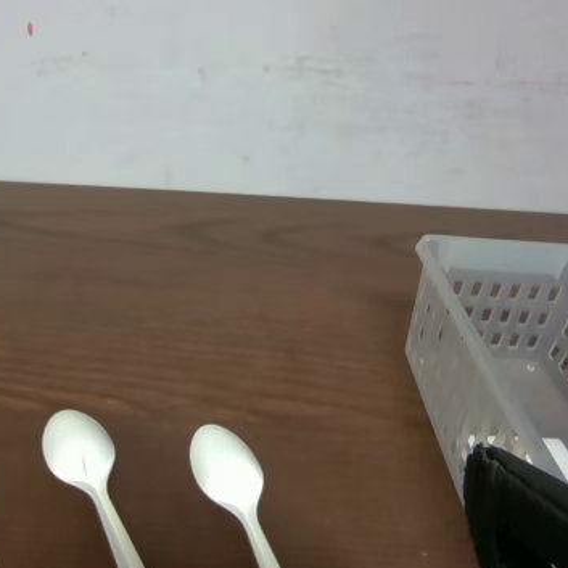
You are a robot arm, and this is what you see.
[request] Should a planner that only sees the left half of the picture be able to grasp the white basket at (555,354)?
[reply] No.
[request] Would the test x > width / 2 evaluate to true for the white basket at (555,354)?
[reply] Yes.
